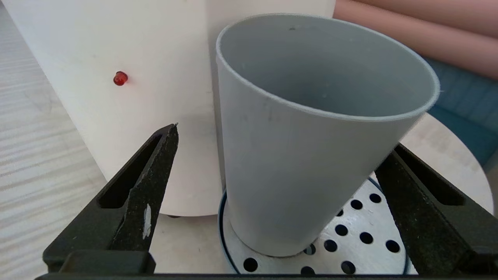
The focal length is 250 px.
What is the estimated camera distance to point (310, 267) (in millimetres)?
148
